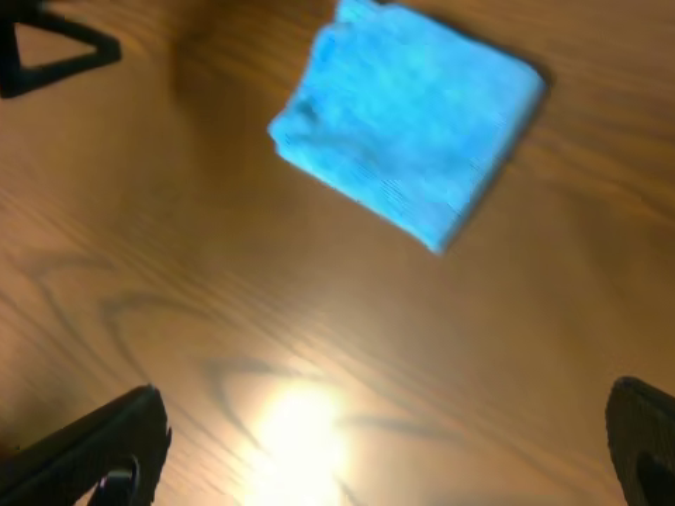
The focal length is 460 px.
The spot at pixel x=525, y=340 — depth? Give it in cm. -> About 28.6 centimetres
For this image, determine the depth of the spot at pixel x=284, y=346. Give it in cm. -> About 33.9 centimetres
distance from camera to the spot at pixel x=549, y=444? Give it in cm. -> About 27.3 centimetres
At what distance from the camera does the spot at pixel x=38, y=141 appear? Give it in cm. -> About 45.0 centimetres
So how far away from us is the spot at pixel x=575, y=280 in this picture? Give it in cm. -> About 28.0 centimetres
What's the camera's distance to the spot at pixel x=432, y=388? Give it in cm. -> About 30.1 centimetres
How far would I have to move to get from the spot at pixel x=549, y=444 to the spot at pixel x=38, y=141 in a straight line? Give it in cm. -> About 50.1 centimetres
